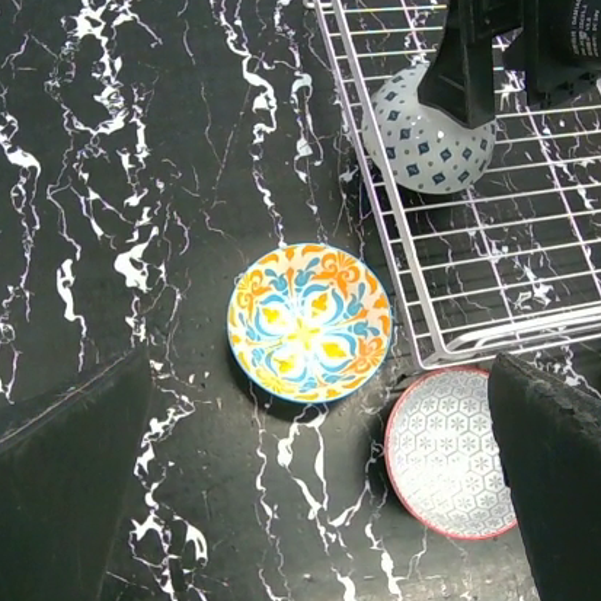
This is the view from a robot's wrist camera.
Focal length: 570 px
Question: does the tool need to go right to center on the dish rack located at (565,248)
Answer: yes

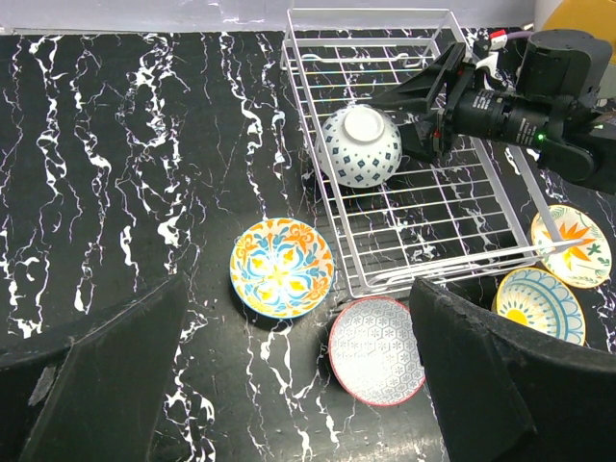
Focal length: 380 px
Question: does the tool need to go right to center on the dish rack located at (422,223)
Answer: yes

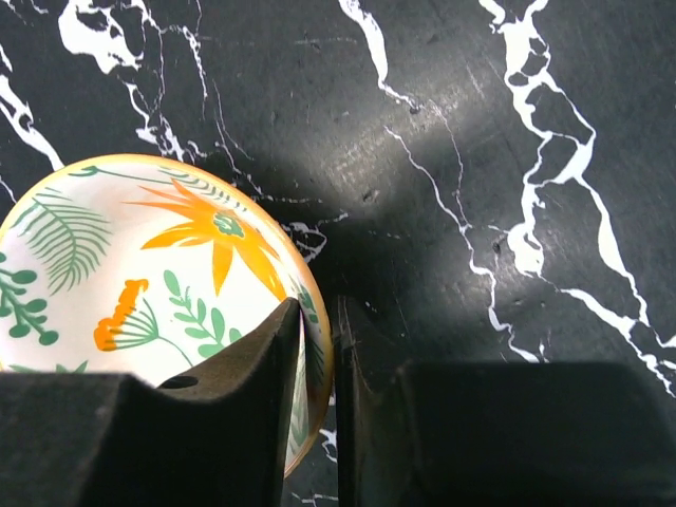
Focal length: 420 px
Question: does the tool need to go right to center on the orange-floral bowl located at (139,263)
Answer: no

